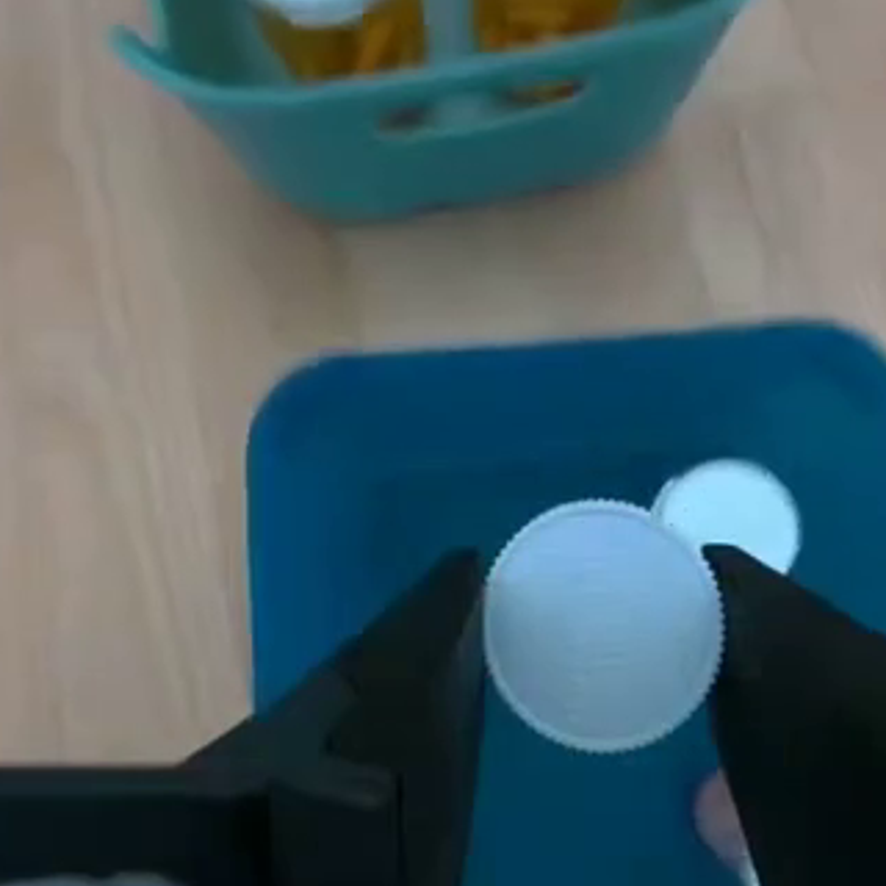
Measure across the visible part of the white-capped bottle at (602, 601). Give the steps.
Real size ≈ 2.6 cm
Edges: (602, 502), (602, 751)
Apparent size = 751 - 502 = 249 px
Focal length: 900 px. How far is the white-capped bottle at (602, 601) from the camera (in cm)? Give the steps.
Distance from the camera = focal length × real size / apparent size = 900 × 2.6 / 249 = 9.4 cm
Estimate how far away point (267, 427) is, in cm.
16.8
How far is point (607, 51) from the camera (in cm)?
17.0
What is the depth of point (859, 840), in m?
0.066
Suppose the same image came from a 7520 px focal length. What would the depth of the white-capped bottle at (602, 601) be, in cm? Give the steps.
Distance from the camera = focal length × real size / apparent size = 7520 × 2.6 / 249 = 78.5 cm
